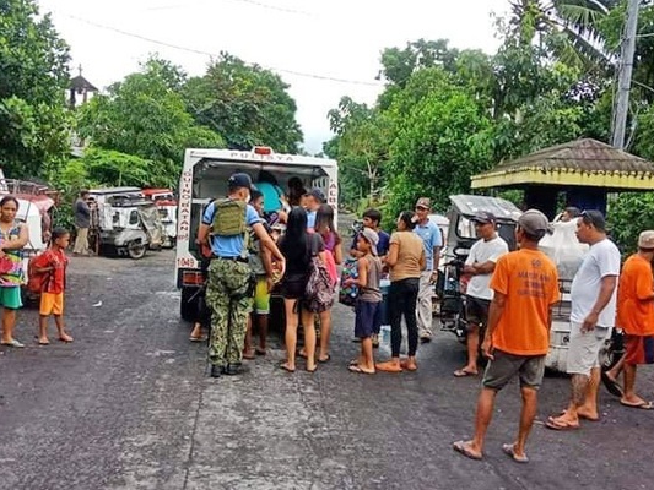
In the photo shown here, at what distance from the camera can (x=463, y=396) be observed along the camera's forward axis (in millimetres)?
7374

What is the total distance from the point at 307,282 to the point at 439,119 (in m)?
11.8

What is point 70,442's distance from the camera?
17.5 feet

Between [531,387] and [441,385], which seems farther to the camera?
[441,385]

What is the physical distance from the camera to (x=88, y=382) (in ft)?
23.3

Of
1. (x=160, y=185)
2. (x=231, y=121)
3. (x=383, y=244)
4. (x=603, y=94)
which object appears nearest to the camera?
(x=383, y=244)

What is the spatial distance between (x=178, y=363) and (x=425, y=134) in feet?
39.8

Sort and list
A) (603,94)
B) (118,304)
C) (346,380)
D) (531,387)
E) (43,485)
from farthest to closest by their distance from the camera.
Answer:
(603,94)
(118,304)
(346,380)
(531,387)
(43,485)

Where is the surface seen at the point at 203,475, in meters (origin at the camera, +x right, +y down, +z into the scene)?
(-0.78, 1.45, 4.79)

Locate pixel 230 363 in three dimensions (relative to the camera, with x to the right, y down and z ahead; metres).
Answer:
(-0.96, 1.18, 7.61)

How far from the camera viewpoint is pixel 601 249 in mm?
6455

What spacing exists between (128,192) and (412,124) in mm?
8735

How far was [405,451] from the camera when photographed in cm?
553

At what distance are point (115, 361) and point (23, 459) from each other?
310 centimetres

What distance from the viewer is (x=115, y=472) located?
15.7 feet

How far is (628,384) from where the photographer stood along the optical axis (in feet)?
24.4

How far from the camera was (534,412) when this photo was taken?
5.46 metres

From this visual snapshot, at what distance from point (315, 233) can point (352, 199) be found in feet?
150

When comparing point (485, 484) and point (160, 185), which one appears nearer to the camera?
point (485, 484)

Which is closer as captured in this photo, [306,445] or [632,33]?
[306,445]

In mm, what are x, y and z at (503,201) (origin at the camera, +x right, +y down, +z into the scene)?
(2826, -697, 12249)

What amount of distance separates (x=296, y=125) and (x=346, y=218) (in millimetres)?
10244

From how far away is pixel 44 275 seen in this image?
8.90 m
